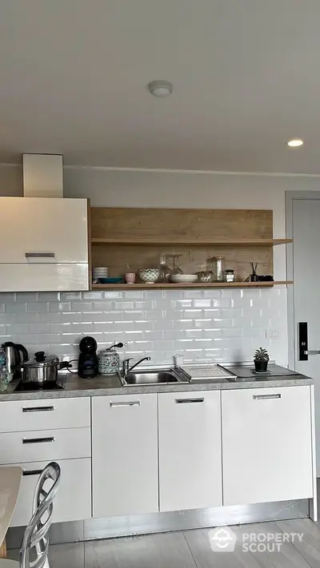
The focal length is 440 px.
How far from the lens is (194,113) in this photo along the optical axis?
7.70 ft

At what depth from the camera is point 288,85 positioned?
6.67ft

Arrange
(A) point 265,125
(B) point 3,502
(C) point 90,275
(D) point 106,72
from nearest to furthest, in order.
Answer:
(B) point 3,502
(D) point 106,72
(A) point 265,125
(C) point 90,275

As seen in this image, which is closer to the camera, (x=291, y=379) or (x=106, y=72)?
(x=106, y=72)

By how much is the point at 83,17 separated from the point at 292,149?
188 centimetres

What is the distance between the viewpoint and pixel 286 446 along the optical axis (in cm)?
290

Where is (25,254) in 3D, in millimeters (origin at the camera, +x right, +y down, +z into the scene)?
(-883, -194, 2883)

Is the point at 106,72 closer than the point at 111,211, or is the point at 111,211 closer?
the point at 106,72

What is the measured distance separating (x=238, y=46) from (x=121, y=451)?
2.27 metres

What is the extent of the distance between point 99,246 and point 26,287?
0.68 m

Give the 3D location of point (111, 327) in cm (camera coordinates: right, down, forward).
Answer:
(-36, 33, 331)

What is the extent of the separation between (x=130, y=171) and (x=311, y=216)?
1530mm

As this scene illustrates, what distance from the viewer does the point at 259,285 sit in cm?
333

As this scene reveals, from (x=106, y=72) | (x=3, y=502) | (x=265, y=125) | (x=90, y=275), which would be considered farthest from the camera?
(x=90, y=275)

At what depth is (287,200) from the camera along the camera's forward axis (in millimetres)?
3572

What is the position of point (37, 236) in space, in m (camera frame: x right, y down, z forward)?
(-0.81, -0.32, 2.90)

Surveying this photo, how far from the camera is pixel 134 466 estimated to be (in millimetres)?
2729

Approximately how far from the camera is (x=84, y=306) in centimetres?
328

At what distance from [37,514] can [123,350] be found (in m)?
1.97

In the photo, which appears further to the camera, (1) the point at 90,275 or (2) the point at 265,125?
(1) the point at 90,275

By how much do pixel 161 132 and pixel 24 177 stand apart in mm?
1018

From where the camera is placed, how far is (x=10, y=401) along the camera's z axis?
262 cm

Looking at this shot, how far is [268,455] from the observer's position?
288 centimetres
